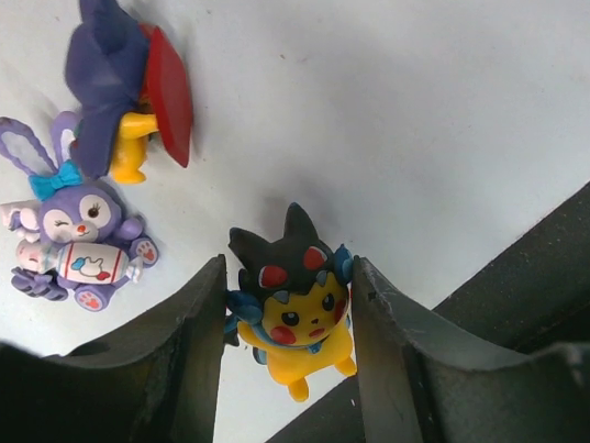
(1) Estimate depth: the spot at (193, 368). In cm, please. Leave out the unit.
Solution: 9.3
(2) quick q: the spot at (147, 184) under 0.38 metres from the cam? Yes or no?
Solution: Yes.
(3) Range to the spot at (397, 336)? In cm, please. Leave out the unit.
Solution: 8.2
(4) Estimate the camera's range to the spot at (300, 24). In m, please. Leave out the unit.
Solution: 0.142
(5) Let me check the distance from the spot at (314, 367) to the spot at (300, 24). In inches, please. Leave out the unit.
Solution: 4.7
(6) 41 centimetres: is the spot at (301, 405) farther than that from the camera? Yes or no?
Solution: No.
